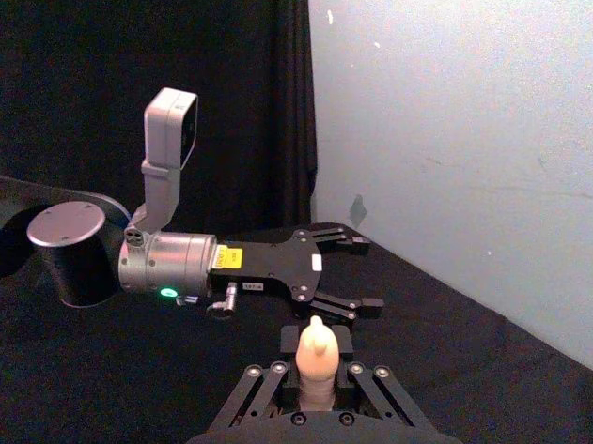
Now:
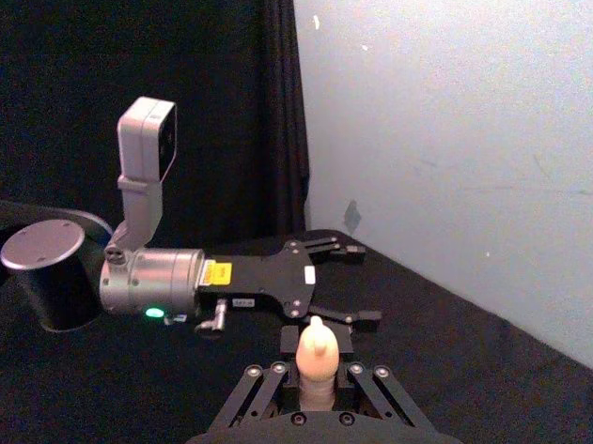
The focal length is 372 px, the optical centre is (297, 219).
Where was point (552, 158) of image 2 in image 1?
[554, 159]
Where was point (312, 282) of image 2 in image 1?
[319, 269]
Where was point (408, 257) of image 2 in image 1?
[411, 252]
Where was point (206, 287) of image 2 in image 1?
[218, 270]
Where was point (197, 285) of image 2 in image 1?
[210, 268]
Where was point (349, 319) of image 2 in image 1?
[352, 305]
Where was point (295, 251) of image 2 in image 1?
[303, 239]
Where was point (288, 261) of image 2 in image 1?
[297, 249]
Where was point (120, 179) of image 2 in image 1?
[144, 164]
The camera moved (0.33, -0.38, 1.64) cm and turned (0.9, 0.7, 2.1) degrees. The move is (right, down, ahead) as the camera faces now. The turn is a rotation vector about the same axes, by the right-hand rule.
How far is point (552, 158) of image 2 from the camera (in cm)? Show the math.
In image 1: (554, 159)
Lens distortion: small
Corrected for the turn = (554, 159) rotated by (-0.9, -0.7, -2.1) degrees = (544, 156)
Shift in x = 544 - 552 = -8 px, too small to triangulate
Depth ≈ 39.0 cm
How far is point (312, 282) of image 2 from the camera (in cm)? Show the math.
In image 1: (319, 269)
Lens distortion: small
Corrected for the turn = (319, 269) rotated by (-0.9, -0.7, -2.1) degrees = (316, 274)
Shift in y = 274 - 282 = -8 px, too small to triangulate
Depth ≈ 30.7 cm
